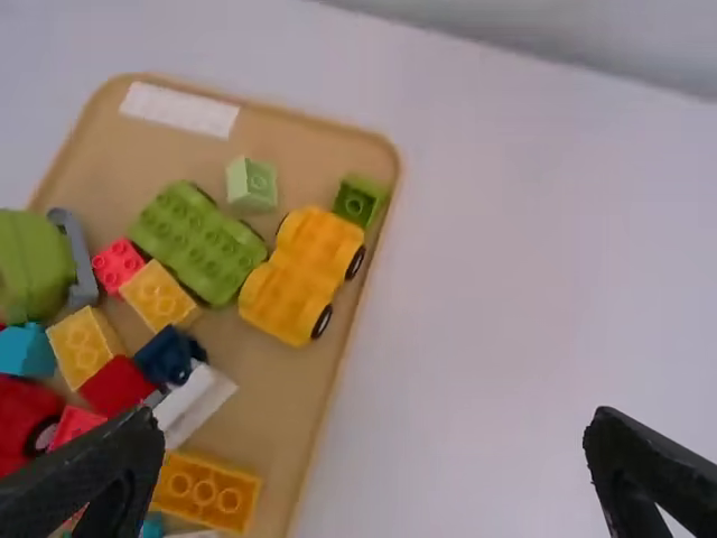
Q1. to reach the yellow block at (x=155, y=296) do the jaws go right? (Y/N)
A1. N.

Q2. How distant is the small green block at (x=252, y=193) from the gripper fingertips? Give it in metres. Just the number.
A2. 0.259

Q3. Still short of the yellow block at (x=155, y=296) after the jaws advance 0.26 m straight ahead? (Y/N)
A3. N.

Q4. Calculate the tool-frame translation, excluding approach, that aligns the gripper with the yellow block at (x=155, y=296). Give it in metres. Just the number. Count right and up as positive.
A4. (-0.148, -0.074)

